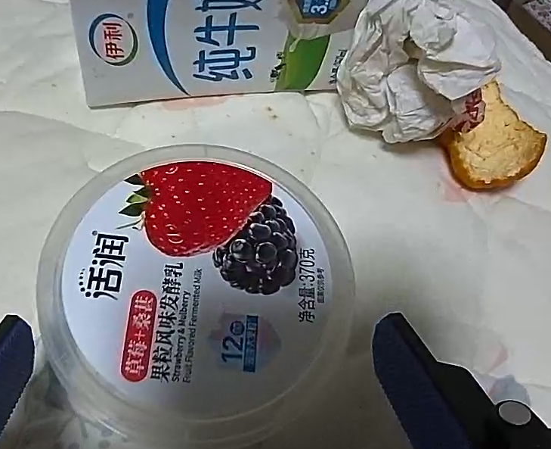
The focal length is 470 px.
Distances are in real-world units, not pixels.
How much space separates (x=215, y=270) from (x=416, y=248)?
78 mm

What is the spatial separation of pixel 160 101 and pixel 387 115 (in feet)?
0.284

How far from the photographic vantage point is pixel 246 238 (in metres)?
0.129

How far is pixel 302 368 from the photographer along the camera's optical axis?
11.5 cm

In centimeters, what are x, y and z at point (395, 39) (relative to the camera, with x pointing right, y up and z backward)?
(4.1, 6.0, -14.2)

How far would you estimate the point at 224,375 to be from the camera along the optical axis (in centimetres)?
11.1

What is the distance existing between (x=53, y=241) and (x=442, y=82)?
12.8 cm

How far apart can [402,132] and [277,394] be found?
10.1cm

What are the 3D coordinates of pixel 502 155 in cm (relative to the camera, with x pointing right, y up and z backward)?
(9.3, 2.6, -17.1)

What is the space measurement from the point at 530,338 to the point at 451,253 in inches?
1.83

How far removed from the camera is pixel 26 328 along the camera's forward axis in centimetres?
10.1

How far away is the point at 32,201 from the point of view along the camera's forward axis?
0.143 m

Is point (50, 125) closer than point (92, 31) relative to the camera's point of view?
No

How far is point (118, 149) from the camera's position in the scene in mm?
160

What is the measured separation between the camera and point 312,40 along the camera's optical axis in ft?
0.546

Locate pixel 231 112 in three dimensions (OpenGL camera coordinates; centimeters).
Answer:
(-1.6, 4.3, -17.6)

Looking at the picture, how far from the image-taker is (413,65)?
14.9 centimetres

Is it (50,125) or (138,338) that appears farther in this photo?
(50,125)

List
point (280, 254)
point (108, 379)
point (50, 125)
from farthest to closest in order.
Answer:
point (50, 125) > point (280, 254) > point (108, 379)

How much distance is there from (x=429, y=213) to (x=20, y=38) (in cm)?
19.5

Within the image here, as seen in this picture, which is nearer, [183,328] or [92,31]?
[183,328]

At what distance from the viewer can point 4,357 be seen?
8.8cm

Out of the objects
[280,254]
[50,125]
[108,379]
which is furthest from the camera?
[50,125]
